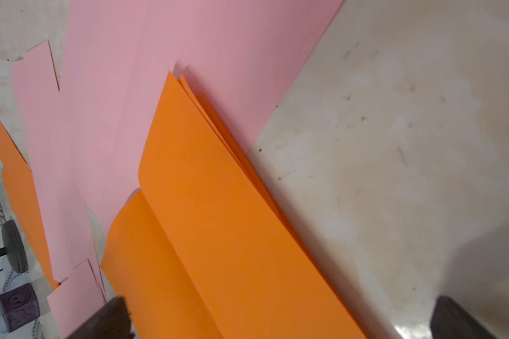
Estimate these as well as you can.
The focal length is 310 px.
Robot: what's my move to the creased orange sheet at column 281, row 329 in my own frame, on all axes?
Right: 0.0 cm, down: 4.9 cm and forward: 3.1 cm

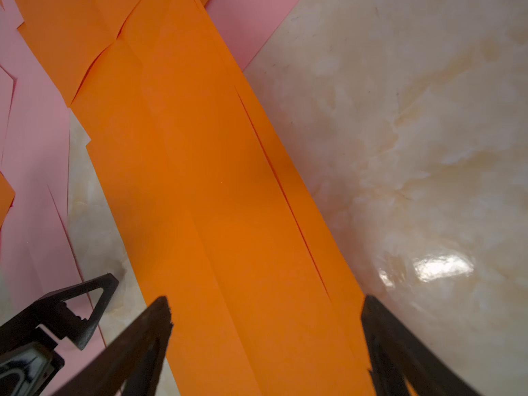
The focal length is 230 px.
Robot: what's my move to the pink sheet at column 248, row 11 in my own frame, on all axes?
Left: 1.4 cm, up: 11.8 cm and forward: 14.2 cm

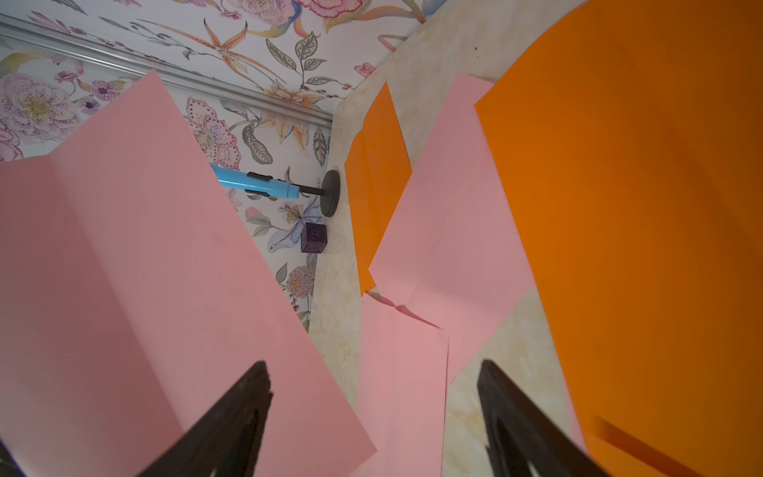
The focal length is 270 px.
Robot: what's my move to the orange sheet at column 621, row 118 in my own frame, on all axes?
Right: 15.7 cm, up: 7.1 cm and forward: 12.0 cm

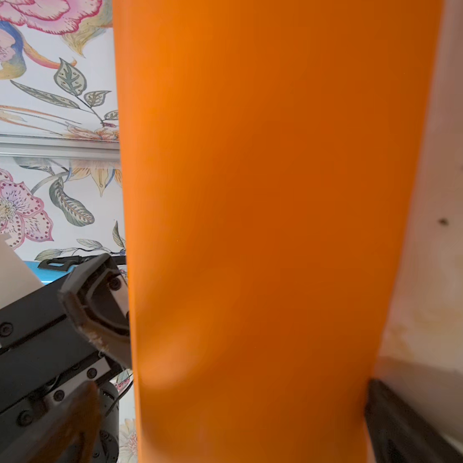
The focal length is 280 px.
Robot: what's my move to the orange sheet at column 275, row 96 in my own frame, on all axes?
Right: 0.9 cm, up: 8.7 cm and forward: 0.3 cm

